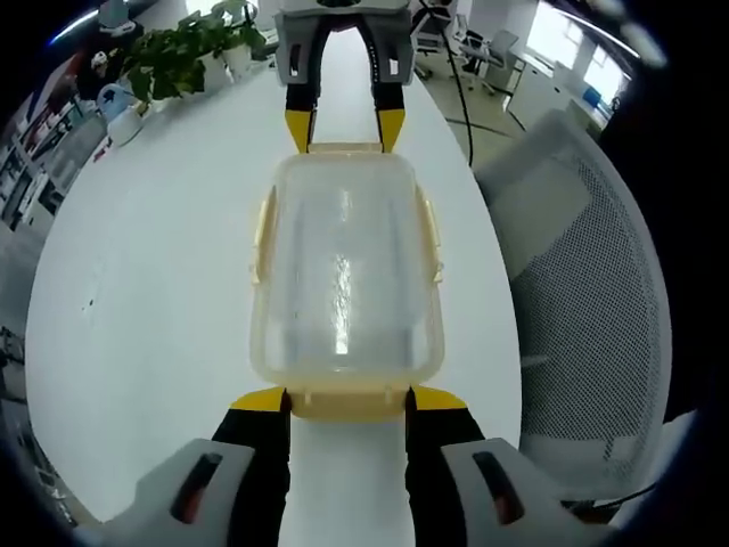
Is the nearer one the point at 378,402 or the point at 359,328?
the point at 378,402

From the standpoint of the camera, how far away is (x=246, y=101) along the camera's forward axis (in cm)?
38.5

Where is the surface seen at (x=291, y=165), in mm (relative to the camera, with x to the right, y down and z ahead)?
(-55, -89, 175)

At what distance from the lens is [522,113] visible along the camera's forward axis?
1.77 meters

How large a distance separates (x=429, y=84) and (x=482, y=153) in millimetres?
1327

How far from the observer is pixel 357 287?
0.18m

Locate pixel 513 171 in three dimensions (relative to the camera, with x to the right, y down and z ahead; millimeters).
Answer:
(209, -143, 257)

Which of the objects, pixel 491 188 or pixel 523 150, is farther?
pixel 491 188

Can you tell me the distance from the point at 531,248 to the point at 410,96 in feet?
1.26

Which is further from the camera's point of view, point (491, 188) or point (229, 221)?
point (491, 188)

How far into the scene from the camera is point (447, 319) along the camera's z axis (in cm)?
21.9

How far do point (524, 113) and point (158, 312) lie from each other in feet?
10.40

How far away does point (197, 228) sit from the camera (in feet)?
0.83

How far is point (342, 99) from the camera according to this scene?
1.231 feet

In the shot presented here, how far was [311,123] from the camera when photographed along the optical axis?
16.0cm

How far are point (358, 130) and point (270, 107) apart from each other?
0.20 metres

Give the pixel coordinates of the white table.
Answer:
(147,285)

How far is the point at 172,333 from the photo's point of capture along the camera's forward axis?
7.92 inches
